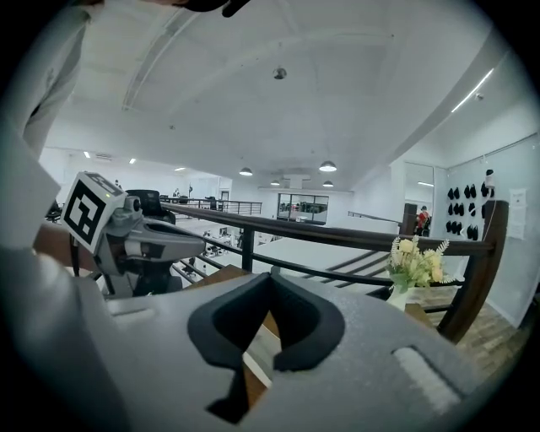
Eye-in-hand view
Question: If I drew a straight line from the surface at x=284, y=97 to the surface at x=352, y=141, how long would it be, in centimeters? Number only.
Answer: 229

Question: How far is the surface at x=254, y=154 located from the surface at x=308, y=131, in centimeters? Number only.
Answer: 215

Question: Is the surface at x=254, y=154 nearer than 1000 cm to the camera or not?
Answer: Yes.

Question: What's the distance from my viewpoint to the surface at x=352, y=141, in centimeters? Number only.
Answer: 304

